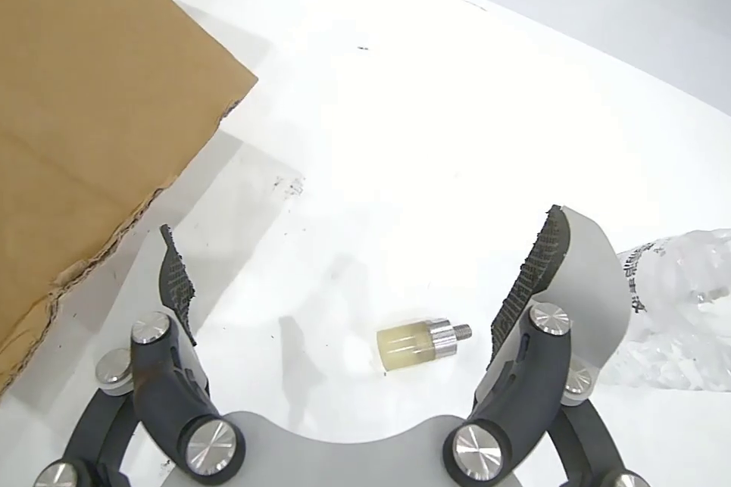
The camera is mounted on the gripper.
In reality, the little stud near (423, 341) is 2.6 cm wide.
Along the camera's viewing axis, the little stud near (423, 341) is 24.5 cm out.
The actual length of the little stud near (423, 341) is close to 6.8 cm.
